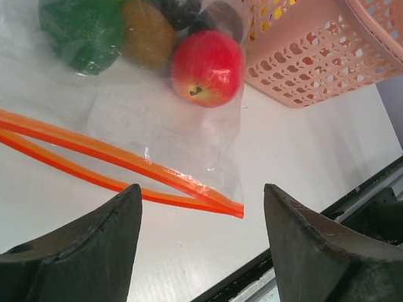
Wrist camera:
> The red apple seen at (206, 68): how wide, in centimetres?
7.2 cm
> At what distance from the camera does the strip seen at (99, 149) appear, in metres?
0.203 m
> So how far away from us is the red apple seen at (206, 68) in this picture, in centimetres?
28.6 cm
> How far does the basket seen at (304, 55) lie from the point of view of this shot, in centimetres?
33.3 cm
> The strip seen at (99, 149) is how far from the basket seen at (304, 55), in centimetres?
24.9 cm
